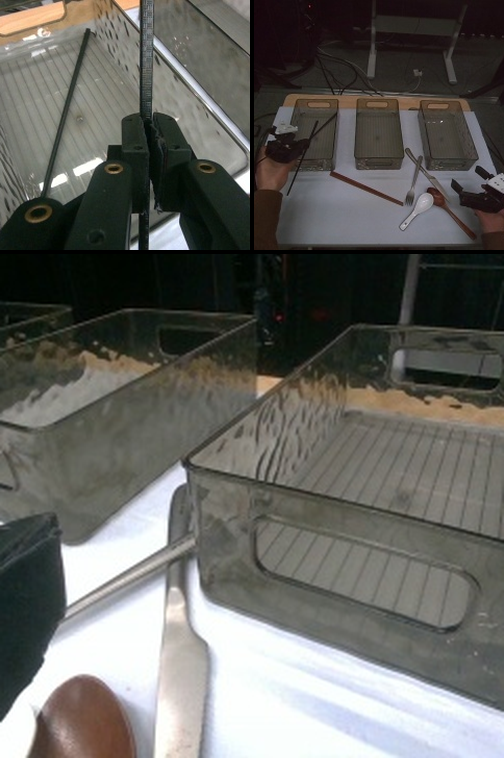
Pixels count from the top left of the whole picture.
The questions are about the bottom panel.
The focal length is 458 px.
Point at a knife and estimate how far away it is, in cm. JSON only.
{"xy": [181, 664], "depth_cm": 19.4}
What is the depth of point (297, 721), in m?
0.18
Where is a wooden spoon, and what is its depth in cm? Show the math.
Position in the image: (80, 723)
Opposite edges: (38, 716), (126, 716)
Apparent size = 126 - 38 = 88 px
True size ≈ 3.1 cm
Distance = focal length * true size / apparent size = 458 * 3.1 / 88 = 16.1 cm
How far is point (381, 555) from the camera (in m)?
0.25
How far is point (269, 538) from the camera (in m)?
0.27
